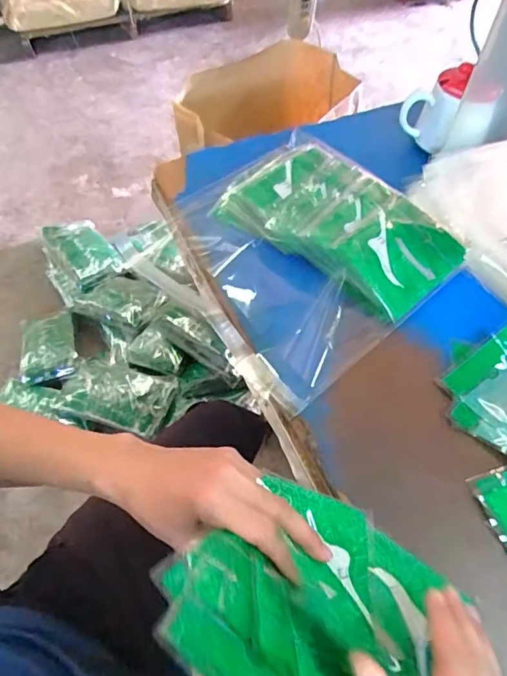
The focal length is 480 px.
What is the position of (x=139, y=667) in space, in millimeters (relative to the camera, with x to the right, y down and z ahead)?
(-110, 316, 459)

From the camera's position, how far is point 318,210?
551 millimetres

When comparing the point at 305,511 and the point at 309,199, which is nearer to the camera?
the point at 305,511

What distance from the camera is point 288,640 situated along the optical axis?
0.921 ft

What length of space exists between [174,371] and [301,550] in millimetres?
936

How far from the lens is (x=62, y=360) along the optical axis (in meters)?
1.256

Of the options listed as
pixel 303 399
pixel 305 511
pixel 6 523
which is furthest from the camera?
pixel 6 523

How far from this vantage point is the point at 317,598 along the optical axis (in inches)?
13.05

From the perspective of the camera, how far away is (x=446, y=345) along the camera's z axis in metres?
0.489

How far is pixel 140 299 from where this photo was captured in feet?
4.257

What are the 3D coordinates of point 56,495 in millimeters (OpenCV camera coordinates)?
(-471, 377, 1145)

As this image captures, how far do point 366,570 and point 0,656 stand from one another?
28.8cm

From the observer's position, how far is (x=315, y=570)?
34.3 centimetres

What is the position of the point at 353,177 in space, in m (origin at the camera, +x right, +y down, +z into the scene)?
(0.120, -0.194, 0.578)

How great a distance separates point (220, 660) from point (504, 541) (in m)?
0.259

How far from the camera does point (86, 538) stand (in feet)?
1.883

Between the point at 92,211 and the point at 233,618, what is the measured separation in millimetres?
1674

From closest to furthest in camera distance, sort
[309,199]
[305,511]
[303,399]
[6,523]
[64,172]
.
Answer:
[305,511], [303,399], [309,199], [6,523], [64,172]

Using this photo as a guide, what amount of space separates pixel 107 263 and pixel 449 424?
1.162 meters

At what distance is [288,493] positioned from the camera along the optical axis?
0.372 metres

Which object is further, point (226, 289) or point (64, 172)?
point (64, 172)

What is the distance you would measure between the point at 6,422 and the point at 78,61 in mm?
2188

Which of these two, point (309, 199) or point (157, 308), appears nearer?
point (309, 199)
